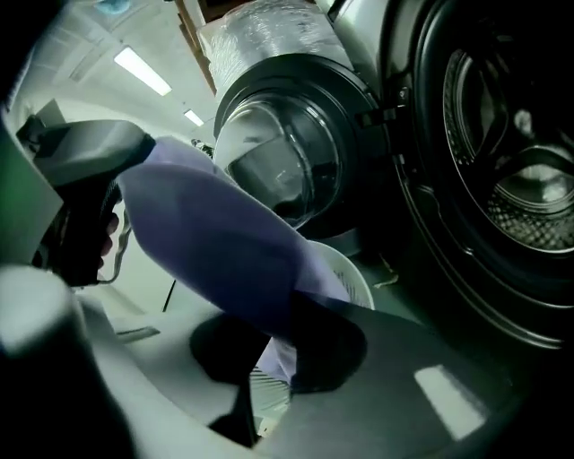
From where the camera stands, is point (247, 132) or point (185, 121) closer? point (247, 132)
point (291, 194) or point (290, 150) nearer to camera point (290, 150)
Give the range difference of point (343, 235) relative to point (274, 167). (in m) Leave out the unit. 0.252
distance from point (274, 167) to point (247, 132) (m)? Leave out the unit. 0.082
Tell me if point (329, 186) is beyond 0.58m from the camera. no
Give an estimate of the distance between point (290, 150) and point (185, 121). (in m) Leave out the unit. 4.112
